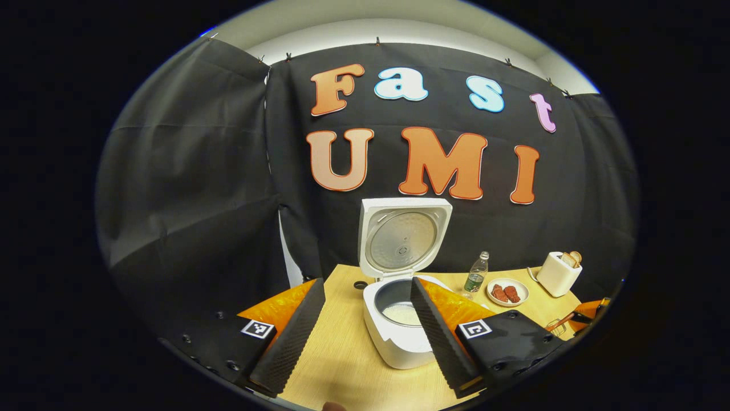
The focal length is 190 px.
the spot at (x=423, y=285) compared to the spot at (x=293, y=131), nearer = The spot at (x=423, y=285)
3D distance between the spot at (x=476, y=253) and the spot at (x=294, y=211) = 93.3 cm
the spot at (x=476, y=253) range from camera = 69.5 cm
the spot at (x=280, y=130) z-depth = 78.8 cm
